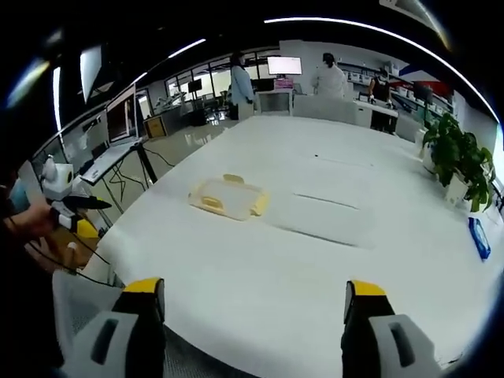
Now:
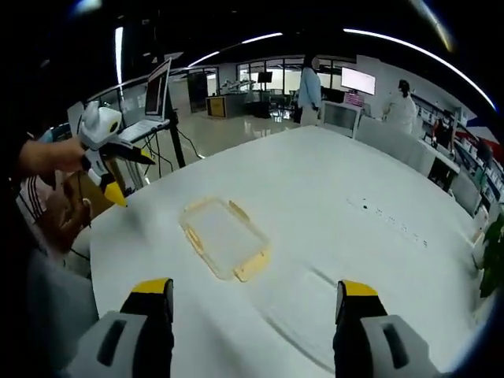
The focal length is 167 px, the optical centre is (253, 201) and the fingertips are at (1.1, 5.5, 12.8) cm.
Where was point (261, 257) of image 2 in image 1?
[263, 197]
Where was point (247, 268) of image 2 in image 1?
[259, 205]
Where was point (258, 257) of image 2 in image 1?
[261, 197]
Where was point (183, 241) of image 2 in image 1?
[200, 212]
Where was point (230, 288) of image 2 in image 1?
[251, 223]
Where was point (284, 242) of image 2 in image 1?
[273, 186]
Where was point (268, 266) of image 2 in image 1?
[270, 201]
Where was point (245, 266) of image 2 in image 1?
[257, 204]
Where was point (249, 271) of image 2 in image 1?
[260, 206]
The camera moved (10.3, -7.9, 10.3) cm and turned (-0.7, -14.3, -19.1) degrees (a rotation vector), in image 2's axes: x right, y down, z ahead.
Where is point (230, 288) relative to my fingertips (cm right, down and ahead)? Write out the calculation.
In image 1: (251, 223)
Lens distortion: too large to triangulate
Estimated depth ≈ 21.8 cm
Right of the camera ≈ -3.4 cm
Down from the camera ≈ 12.7 cm
Offset = (right, down, depth) - fingertips = (-3.4, 12.7, 21.8) - (1.1, 5.5, 12.8) = (-4.5, 7.2, 9.0) cm
Between the fingers? no
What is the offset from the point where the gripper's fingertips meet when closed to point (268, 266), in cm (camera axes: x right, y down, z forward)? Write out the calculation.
In image 1: (270, 201)
Lens distortion: too large to triangulate
Estimated depth ≈ 24.5 cm
Right of the camera ≈ 2.3 cm
Down from the camera ≈ 10.1 cm
Offset = (right, down, depth) - fingertips = (2.3, 10.1, 24.5) - (1.1, 5.5, 12.8) = (1.2, 4.6, 11.7) cm
Between the fingers? no
